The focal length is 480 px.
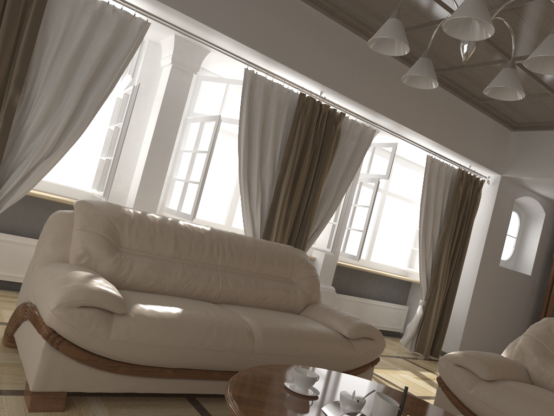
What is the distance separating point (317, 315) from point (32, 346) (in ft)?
5.89

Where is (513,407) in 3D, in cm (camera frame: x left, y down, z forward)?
(-131, 110, 265)

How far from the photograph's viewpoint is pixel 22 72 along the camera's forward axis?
2983 millimetres

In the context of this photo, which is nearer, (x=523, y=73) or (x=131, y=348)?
(x=131, y=348)

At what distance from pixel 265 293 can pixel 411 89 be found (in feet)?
8.97

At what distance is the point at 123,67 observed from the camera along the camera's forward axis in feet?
11.1

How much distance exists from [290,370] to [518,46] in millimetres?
3218

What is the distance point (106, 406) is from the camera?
7.36ft

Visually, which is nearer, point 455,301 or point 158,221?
point 158,221

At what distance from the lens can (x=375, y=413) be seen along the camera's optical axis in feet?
5.25

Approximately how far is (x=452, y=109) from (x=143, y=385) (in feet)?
14.0

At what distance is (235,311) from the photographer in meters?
2.84

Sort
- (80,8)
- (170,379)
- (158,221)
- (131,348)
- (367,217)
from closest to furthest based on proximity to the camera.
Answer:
(131,348) < (170,379) < (158,221) < (80,8) < (367,217)

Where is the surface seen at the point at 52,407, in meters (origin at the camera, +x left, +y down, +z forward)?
(0.96, 0.86, 2.06)

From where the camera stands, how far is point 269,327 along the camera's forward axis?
8.84 ft

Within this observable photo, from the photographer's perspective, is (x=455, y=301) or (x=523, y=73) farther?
(x=455, y=301)

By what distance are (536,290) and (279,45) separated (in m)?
5.07

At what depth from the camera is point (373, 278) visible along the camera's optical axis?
238 inches

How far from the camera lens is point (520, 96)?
2059mm

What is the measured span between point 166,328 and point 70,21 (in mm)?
2168

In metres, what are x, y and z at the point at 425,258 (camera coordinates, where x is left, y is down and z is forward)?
(-1.70, 0.58, 5.49)

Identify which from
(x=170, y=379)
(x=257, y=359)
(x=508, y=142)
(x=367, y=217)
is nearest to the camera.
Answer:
(x=170, y=379)

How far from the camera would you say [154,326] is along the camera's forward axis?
2261 millimetres
